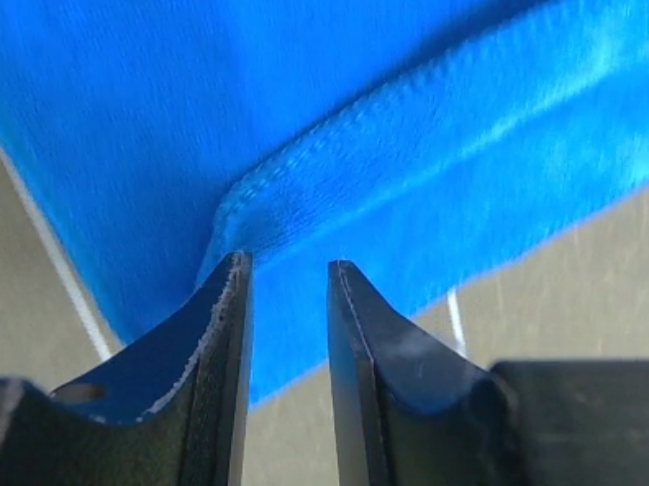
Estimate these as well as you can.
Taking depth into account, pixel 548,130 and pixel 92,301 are 13.9 centimeters apart.
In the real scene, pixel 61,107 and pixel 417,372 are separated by 10.6 centimeters, point to point.
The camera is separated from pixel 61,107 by 14.3 centimeters.
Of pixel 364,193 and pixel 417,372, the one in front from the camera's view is pixel 417,372.
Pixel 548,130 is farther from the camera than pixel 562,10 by 2.7 centimeters.
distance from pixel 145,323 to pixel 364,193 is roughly 6.7 centimeters
